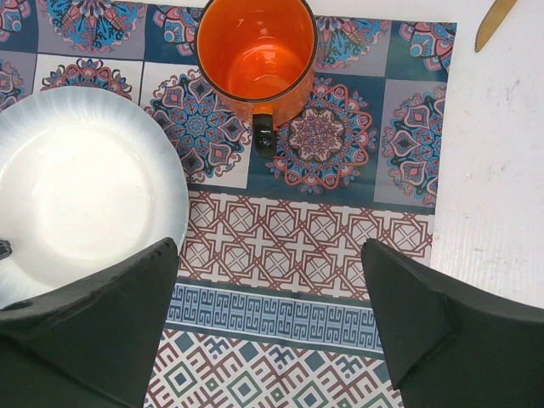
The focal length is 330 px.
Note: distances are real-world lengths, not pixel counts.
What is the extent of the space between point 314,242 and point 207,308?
118 millimetres

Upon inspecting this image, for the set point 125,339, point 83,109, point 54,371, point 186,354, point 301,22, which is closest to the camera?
point 54,371

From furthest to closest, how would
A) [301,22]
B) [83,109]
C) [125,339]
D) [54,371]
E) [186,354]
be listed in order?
[186,354] → [83,109] → [301,22] → [125,339] → [54,371]

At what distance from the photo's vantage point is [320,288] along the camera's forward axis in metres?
0.303

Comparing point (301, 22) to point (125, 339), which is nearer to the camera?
point (125, 339)

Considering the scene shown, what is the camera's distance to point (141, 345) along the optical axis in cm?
10.8

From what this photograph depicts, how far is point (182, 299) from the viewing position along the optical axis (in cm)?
31.4

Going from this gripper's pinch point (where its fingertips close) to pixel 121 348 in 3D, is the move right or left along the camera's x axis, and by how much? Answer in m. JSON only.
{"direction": "left", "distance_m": 0.042}

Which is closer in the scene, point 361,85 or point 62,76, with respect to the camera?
point 361,85

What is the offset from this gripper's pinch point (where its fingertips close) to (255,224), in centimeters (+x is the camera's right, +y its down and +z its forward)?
(-1.5, 0.0, 16.1)

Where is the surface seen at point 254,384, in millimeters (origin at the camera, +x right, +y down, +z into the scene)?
(-17, 166, 306)

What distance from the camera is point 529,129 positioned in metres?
0.292

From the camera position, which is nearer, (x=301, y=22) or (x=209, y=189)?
(x=301, y=22)

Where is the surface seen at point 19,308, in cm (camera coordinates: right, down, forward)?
(-5.7, 2.3, 7.3)

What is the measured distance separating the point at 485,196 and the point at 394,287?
238 mm

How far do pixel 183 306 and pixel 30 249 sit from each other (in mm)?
153

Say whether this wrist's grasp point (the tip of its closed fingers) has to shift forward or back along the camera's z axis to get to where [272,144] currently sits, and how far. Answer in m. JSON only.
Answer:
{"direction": "forward", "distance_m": 0.096}

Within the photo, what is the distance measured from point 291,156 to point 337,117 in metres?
0.056

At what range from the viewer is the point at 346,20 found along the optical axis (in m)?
0.304

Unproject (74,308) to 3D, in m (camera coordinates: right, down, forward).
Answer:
(-0.044, 0.023, 0.073)

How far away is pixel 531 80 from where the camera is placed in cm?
29.3

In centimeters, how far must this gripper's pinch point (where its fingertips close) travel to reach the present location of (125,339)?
7.1

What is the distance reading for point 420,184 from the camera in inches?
11.73

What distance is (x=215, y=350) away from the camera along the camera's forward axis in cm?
31.0

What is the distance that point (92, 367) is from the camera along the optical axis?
7.9 cm

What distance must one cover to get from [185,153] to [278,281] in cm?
15.0

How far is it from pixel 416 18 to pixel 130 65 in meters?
0.277
